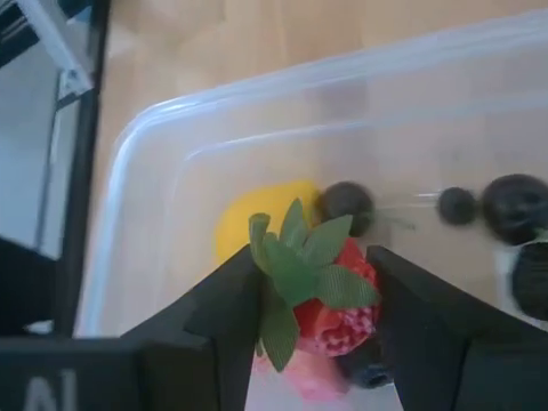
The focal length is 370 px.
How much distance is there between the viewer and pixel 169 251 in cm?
23.9

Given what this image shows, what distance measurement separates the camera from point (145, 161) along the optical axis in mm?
273

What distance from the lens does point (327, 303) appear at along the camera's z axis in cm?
8.5

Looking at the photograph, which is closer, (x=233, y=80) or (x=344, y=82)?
(x=344, y=82)

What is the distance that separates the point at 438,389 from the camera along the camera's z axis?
67mm

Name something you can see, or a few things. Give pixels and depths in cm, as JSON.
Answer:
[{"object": "strawberry", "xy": [332, 307], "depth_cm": 8.5}]

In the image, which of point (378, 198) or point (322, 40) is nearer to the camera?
point (378, 198)

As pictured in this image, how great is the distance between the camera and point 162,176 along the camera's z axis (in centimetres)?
25.9

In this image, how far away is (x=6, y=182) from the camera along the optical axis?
38.3 centimetres

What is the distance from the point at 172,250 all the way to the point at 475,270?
17.2 centimetres

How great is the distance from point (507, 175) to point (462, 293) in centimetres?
9.8

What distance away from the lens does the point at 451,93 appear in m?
0.17

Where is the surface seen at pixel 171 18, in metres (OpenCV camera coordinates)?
(-0.082, -0.149, 0.297)

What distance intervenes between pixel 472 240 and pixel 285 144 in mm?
107

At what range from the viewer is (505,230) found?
0.14 metres

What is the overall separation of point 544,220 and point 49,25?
38.0cm

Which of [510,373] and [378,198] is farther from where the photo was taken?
[378,198]

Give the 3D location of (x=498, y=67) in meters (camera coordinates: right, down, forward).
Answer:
(0.098, -0.060, 0.158)
